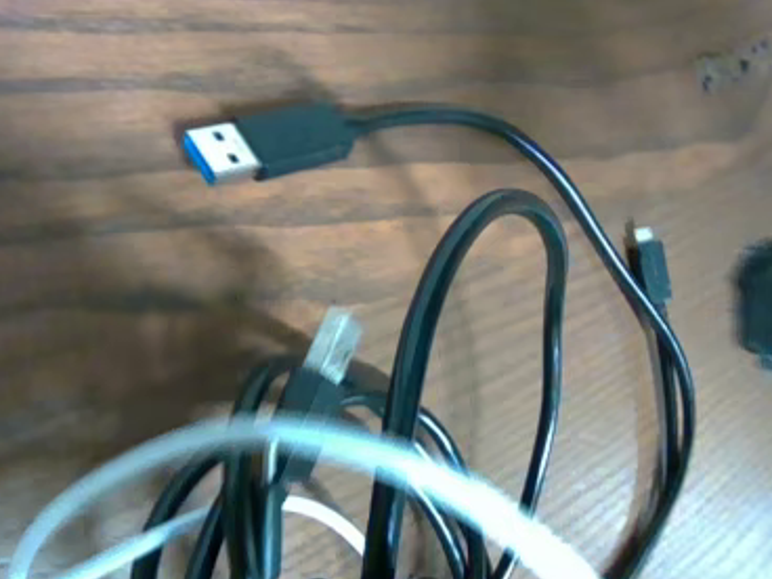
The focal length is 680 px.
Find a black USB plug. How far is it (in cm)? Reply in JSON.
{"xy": [273, 143], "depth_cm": 15.9}
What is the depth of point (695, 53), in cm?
28.9
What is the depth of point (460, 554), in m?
0.175
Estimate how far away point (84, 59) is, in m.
0.137
